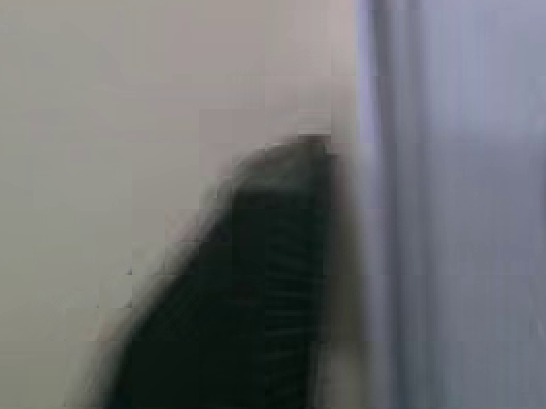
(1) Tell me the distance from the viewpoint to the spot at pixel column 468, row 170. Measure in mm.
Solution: 102 millimetres
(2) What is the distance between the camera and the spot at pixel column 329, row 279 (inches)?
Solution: 3.7 inches
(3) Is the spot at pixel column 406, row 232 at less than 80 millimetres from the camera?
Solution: No
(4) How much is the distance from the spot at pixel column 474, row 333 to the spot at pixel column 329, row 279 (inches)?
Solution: 0.7 inches
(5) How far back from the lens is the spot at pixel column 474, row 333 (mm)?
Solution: 95 millimetres
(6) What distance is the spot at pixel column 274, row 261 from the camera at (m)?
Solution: 0.077 metres
